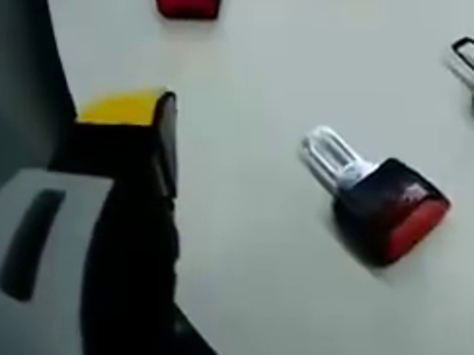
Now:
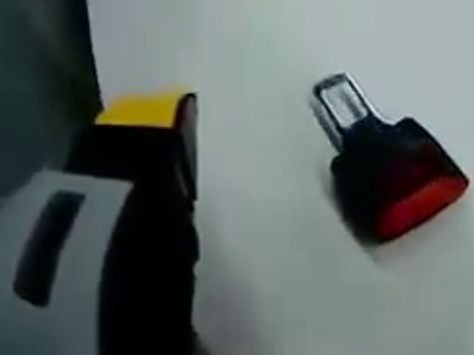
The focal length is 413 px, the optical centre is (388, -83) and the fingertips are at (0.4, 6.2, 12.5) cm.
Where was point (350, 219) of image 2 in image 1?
[354, 249]
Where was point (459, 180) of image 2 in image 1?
[442, 204]
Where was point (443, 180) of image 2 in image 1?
[430, 205]
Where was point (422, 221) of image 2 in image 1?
[415, 243]
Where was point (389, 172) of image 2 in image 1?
[383, 205]
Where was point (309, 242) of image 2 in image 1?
[322, 274]
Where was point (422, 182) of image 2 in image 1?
[412, 209]
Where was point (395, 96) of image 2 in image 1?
[372, 143]
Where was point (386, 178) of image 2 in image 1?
[381, 210]
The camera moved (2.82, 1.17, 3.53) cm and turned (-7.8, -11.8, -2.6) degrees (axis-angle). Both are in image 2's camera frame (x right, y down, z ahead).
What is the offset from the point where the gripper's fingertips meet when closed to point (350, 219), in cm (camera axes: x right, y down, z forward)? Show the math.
Same point in image 1: (354, 249)
Lens distortion: too large to triangulate
Depth ≈ 15.3 cm
Right of the camera ≈ -1.8 cm
Down from the camera ≈ 13.9 cm
Offset = (right, down, depth) - fingertips = (-1.8, 13.9, 15.3) - (0.4, 6.2, 12.5) = (-2.2, 7.7, 2.8) cm
Would closing now pinch that exact spot? no
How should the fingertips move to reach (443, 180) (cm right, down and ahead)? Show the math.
Same point in image 1: (430, 205)
Lens distortion: too large to triangulate
Depth ≈ 14.4 cm
Right of the camera ≈ 2.3 cm
Down from the camera ≈ 10.8 cm
Offset = (right, down, depth) - fingertips = (2.3, 10.8, 14.4) - (0.4, 6.2, 12.5) = (1.9, 4.6, 1.9) cm
Would closing now pinch that exact spot? no
